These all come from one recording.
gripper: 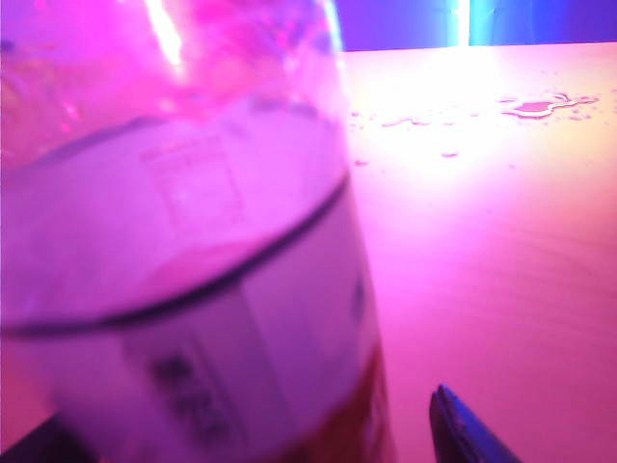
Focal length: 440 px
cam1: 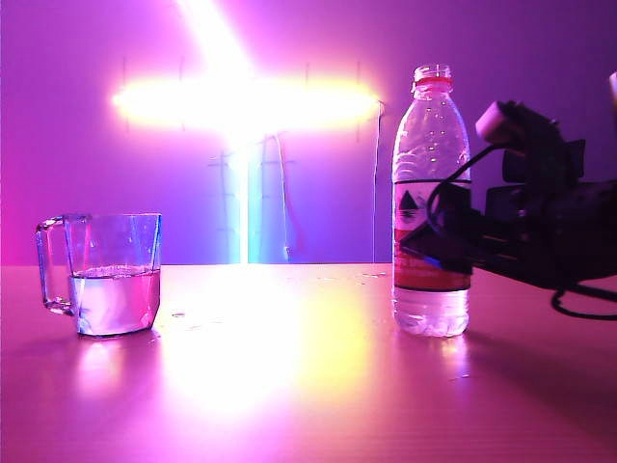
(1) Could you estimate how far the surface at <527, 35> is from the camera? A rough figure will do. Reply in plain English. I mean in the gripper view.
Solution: 1509 millimeters, roughly.
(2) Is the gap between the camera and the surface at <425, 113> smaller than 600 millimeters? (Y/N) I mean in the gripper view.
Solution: Y
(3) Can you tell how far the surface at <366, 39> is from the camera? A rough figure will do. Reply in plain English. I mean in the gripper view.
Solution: Estimated at 1803 millimeters.
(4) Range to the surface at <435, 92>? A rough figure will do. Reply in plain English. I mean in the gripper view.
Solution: Depth: 432 millimeters.
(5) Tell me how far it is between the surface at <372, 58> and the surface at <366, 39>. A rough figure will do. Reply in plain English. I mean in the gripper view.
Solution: Around 1359 millimeters.
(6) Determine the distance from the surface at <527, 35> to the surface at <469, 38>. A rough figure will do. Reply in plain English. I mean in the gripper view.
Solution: It's about 194 millimeters.
